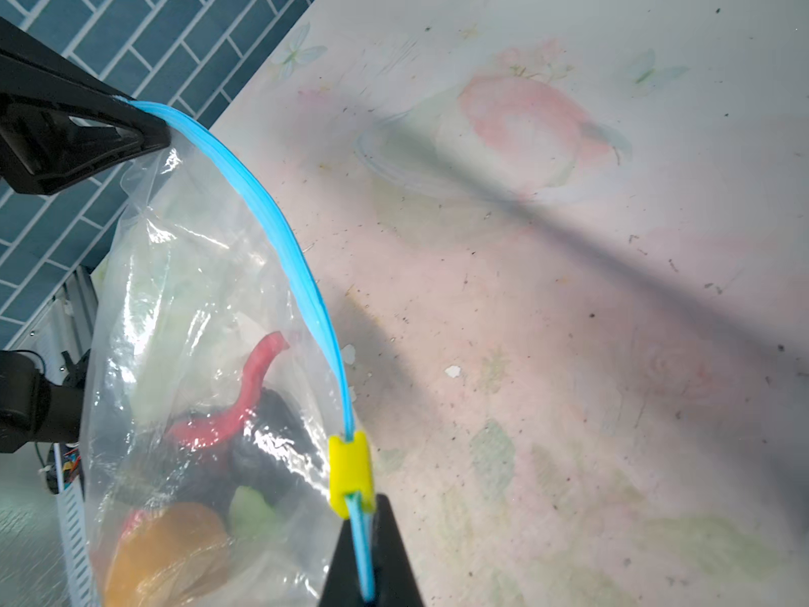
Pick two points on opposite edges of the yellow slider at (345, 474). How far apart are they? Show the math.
Physical size: about 1.1 cm
Edges: (329, 475), (371, 474)
Size in pixels = sqrt((371 - 329)^2 + (475 - 474)^2) = 42 px
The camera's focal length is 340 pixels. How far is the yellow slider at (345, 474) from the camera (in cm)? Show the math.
Depth = focal length * physical size / size in pixels = 340 * 1.1 / 42 = 8.9 cm
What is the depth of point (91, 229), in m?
0.595
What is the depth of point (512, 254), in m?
0.287
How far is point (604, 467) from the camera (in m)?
0.218
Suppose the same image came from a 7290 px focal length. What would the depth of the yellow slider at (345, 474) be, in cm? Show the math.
Depth = focal length * physical size / size in pixels = 7290 * 1.1 / 42 = 190.9 cm
